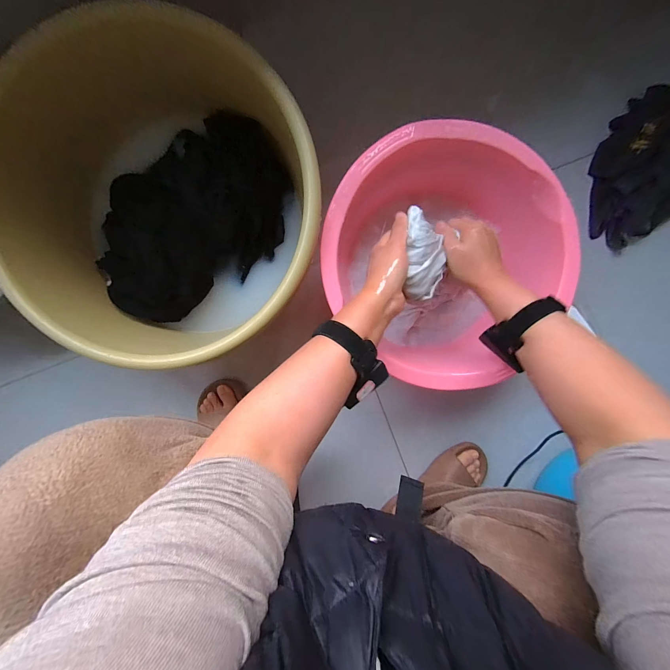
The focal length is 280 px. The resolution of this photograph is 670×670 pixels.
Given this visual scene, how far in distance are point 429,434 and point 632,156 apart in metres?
0.693

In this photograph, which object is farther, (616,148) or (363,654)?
(616,148)

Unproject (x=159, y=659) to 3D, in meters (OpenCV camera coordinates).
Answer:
(-0.071, 0.131, 0.114)

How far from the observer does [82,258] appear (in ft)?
1.737

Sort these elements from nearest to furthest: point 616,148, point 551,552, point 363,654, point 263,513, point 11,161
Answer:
point 363,654 → point 263,513 → point 551,552 → point 11,161 → point 616,148

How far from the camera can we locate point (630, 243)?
0.602 meters

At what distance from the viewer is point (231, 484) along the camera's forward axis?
19.7cm

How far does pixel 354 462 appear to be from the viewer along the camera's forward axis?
64.4cm

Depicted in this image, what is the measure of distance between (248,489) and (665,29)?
6.097 feet

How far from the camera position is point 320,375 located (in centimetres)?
27.2

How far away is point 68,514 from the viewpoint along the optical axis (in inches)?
6.93

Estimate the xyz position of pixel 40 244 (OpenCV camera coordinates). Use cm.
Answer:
(-49.0, -15.0, 46.9)

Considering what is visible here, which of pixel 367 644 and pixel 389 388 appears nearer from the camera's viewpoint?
pixel 367 644

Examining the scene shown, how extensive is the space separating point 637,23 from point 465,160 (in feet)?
4.621

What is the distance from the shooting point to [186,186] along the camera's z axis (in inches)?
16.78

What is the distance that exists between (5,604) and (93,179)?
603mm

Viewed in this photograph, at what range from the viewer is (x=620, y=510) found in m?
0.195

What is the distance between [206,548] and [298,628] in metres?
0.064

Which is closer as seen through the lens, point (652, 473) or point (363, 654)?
point (363, 654)

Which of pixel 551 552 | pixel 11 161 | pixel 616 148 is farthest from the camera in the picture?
pixel 616 148

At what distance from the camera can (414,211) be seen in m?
0.359

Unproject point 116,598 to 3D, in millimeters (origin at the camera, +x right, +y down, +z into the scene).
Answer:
(-101, 122, 131)

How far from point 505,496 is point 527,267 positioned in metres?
0.357
